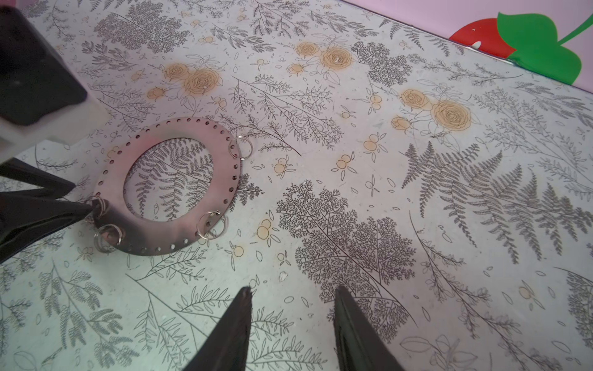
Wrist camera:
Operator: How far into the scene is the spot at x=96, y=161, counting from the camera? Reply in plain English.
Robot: Close to 21.5cm.
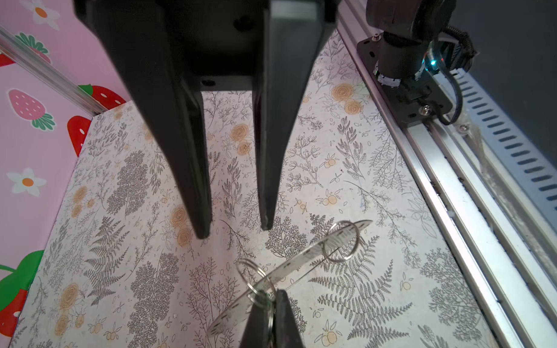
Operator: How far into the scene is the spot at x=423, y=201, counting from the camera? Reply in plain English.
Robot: Close to 26.3cm.
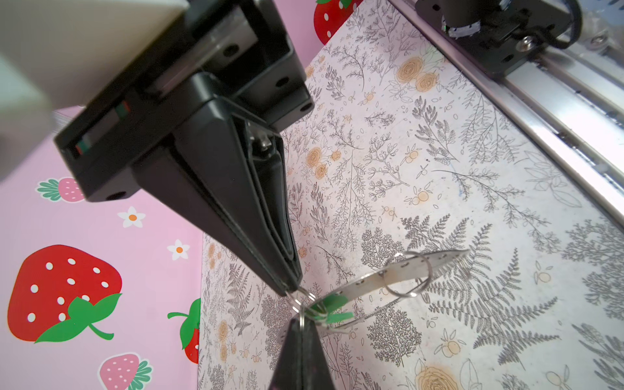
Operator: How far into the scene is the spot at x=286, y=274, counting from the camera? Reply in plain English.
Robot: Close to 9.9cm.
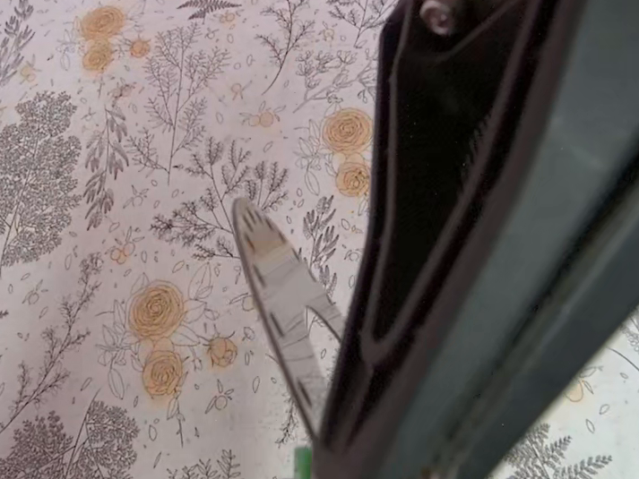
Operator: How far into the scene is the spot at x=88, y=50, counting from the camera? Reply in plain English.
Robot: Close to 52.9cm.
